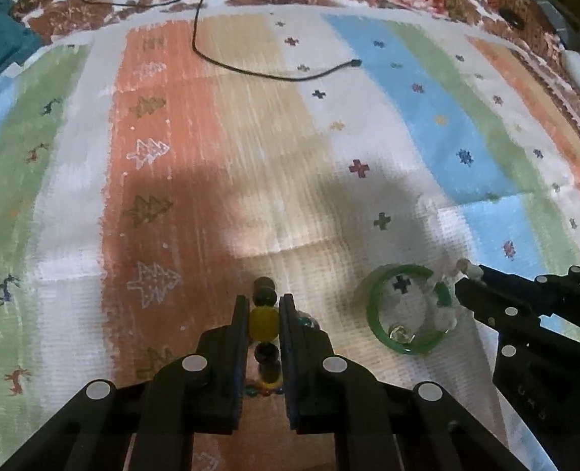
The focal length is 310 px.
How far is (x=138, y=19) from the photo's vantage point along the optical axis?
37.6cm

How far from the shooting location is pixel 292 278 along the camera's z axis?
0.231 metres

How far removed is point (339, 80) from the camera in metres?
0.340

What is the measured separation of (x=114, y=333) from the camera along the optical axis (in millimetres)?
190

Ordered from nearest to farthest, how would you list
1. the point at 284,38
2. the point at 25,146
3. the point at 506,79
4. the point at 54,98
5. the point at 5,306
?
the point at 5,306
the point at 25,146
the point at 54,98
the point at 284,38
the point at 506,79

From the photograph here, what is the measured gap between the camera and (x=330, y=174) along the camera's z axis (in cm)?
27.4

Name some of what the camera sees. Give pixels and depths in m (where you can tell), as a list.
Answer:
- smooth green bangle [380, 301]
- black cable [259, 74]
- striped woven cloth [359, 109]: 0.319 m

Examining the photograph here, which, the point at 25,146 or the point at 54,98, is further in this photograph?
the point at 54,98

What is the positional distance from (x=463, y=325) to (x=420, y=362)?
0.168 ft

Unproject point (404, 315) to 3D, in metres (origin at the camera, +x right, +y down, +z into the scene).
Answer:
(0.090, 0.062, 0.227)

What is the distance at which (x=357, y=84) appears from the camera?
13.43 inches

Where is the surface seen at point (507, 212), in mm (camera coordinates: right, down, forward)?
(242, -24, 282)

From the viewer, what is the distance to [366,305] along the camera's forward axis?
229mm

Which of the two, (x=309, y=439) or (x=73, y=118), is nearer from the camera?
(x=309, y=439)

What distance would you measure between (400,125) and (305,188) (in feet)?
0.483

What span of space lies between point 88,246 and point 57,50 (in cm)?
38.6

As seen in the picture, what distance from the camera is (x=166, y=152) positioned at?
0.267 m

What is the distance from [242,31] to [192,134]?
216 mm
